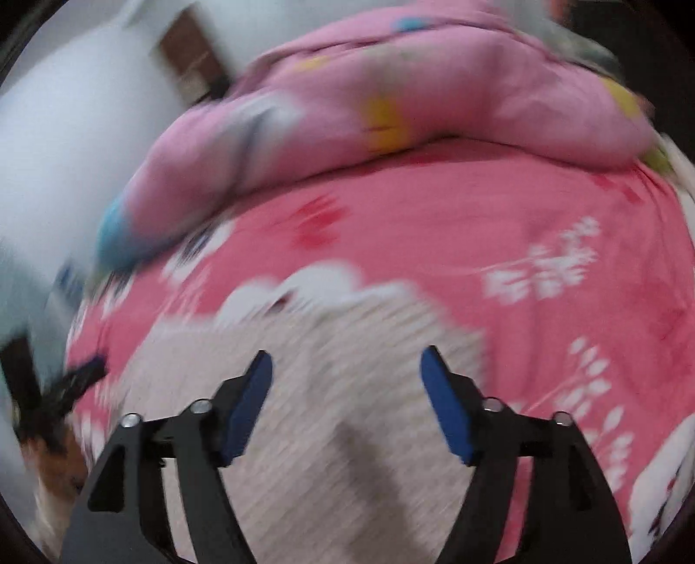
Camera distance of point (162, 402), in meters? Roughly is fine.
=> around 0.22 m
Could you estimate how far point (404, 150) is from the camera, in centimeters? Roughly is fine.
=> around 42 cm
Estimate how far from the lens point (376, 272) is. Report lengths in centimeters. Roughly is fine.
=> around 27 cm
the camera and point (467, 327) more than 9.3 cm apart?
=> yes
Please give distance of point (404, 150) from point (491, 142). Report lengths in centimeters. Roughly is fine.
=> around 16 cm
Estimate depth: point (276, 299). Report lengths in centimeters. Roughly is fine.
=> around 31 cm
